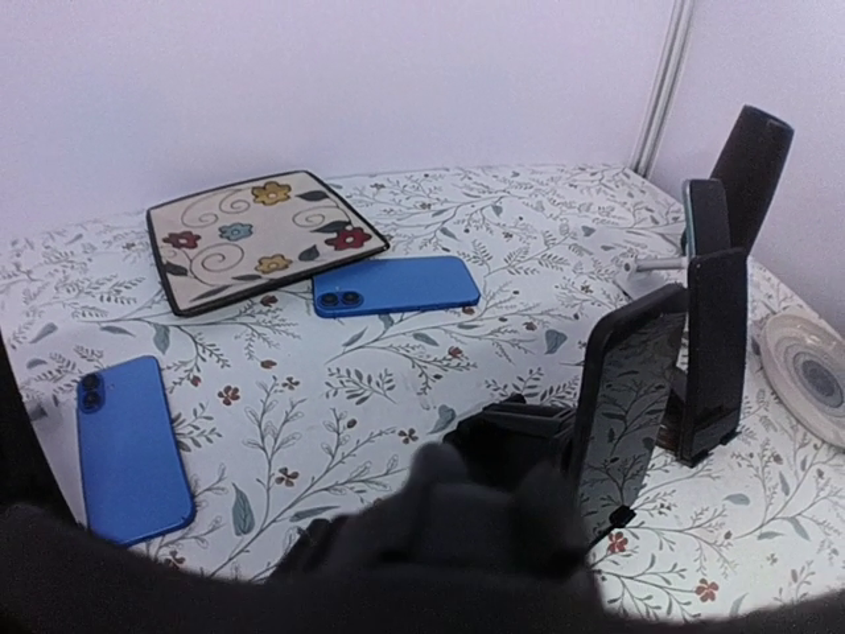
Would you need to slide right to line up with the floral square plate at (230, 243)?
no
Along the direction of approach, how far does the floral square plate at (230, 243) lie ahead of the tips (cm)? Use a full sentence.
The gripper's remaining advance to be level with the floral square plate at (230, 243) is 34.7 cm.
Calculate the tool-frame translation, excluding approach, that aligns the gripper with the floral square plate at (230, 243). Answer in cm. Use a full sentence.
To line the gripper up with the floral square plate at (230, 243) in its own frame, it should move 19.0 cm to the left and 3.4 cm down.
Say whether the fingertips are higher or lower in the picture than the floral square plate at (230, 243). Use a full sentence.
In the picture, the fingertips appear lower than the floral square plate at (230, 243).
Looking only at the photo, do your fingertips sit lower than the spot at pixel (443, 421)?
Yes.
